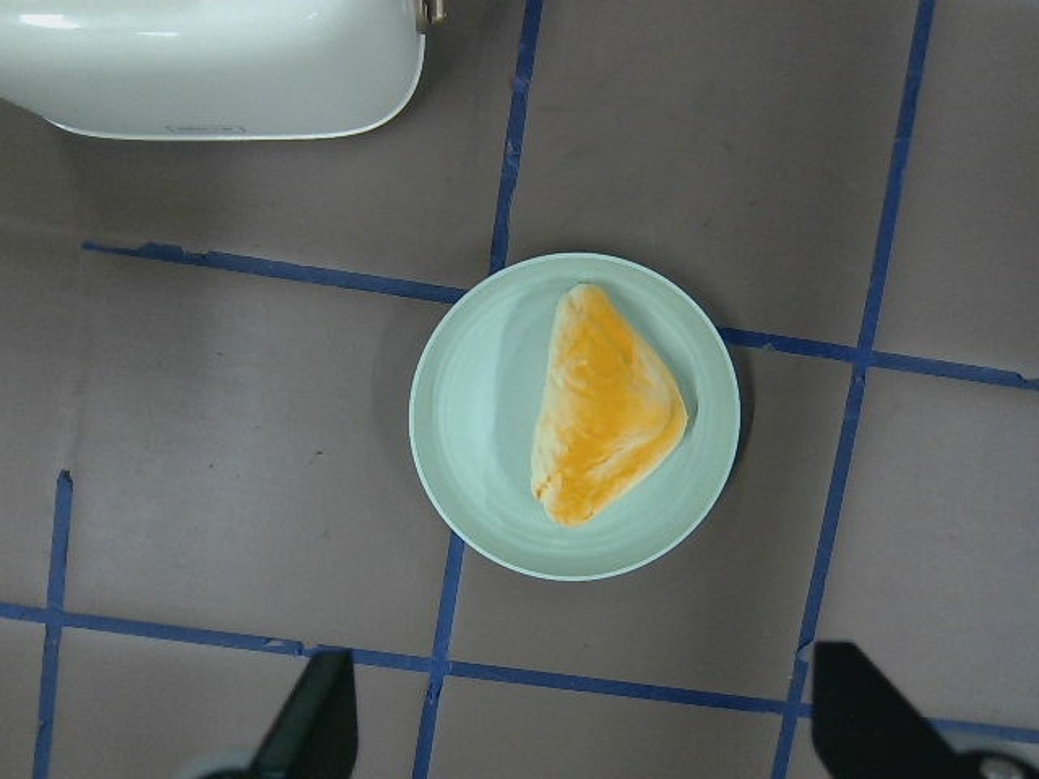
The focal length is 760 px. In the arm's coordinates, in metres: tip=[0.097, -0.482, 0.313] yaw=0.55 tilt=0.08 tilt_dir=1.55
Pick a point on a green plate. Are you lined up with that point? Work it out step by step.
Green plate: at (478, 385)
Where the gripper would land: (523, 458)
Error right in the picture ≈ -0.028 m
Error up in the picture ≈ 0.046 m
Picture right, in the arm's axes = (cos(yaw), sin(yaw)) = (cos(0.55), sin(0.55)) = (0.853, 0.523)
Picture up, in the arm's axes = (-sin(yaw), cos(yaw)) = (-0.523, 0.853)
Move = error right × picture right + error up × picture up = -0.028 × (0.853, 0.523) + 0.046 × (-0.523, 0.853) = (-0.048, 0.025) m
New position = tip + move = (0.097, -0.482) + (-0.048, 0.025) = (0.049, -0.457) m
Distance to move = √((-0.048)² + 0.025²) = 0.054 m
Lined up (within 0.02 m)? 0.054 ≥ 0.02, so no
